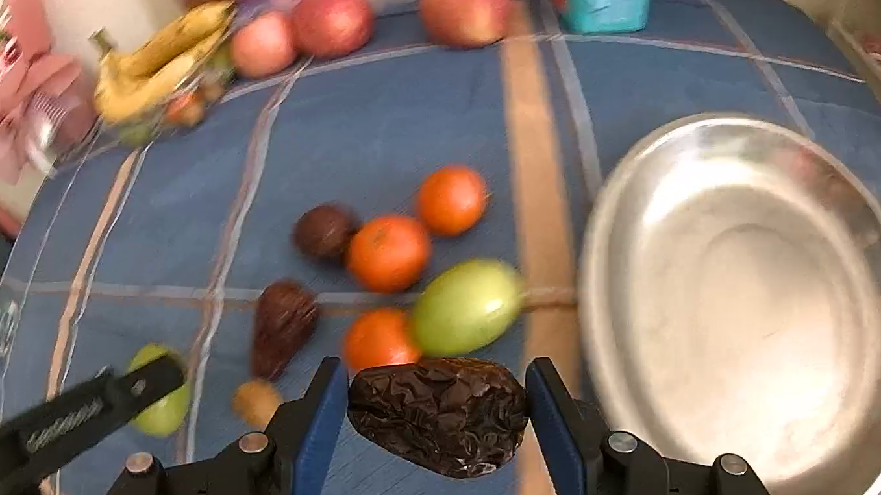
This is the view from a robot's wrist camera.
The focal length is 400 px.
From this view, does the green fruit located at 472,303 appear wider than 7 cm? Nope.
In this image, would the green fruit located at 472,303 be right or left of the steel plate located at 750,305? Left.
Please state whether the steel plate located at 750,305 is down or up from the wrinkled dark brown fruit located at 454,417 in the image frame. Up.
Picture-wise, does getting the wrinkled dark brown fruit located at 454,417 to the green fruit located at 472,303 require moving it down or up? Up.
Taking the steel plate located at 750,305 as the fixed target, in which direction, right or left, must the wrinkled dark brown fruit located at 454,417 travel within the frame? Right.
Which way does the wrinkled dark brown fruit located at 454,417 need to move relative to the camera to reach the green fruit located at 472,303, farther or closer? Farther.
